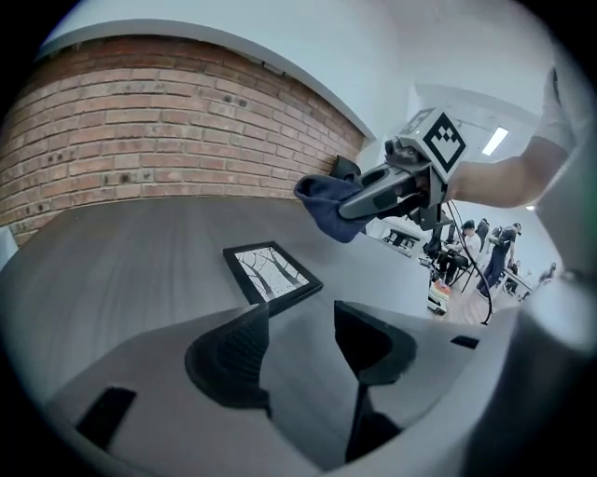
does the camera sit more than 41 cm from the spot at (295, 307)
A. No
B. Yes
A. No
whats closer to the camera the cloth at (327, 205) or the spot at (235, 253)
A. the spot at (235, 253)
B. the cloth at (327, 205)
B. the cloth at (327, 205)
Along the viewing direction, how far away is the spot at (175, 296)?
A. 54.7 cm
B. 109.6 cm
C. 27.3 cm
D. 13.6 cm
D. 13.6 cm
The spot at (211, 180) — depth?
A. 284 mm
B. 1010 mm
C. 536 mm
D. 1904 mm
C. 536 mm
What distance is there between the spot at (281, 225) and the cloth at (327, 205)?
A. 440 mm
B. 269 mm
B. 269 mm
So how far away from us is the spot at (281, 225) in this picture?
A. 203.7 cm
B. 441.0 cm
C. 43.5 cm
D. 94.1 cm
C. 43.5 cm
